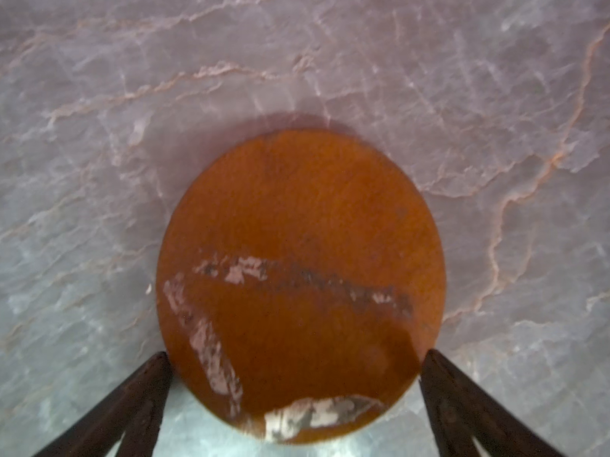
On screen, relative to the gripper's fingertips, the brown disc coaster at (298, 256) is higher.
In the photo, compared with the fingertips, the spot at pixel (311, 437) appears lower.
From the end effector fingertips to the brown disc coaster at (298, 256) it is 3.8 centimeters.
